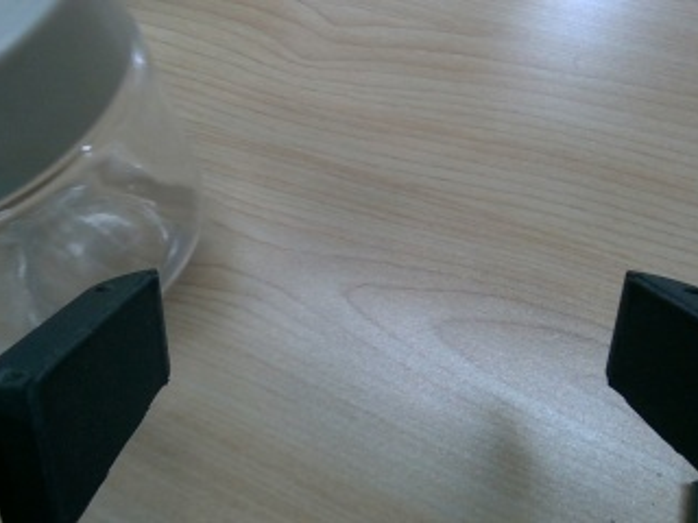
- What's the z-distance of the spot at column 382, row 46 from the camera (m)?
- about 0.197 metres
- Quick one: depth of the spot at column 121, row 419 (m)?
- about 0.074 metres
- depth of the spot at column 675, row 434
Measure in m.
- about 0.077 metres
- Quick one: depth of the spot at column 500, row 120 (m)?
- about 0.175 metres
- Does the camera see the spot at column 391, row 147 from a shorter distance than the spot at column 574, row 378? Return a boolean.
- false
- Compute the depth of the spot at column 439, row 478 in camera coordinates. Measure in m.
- about 0.117 metres
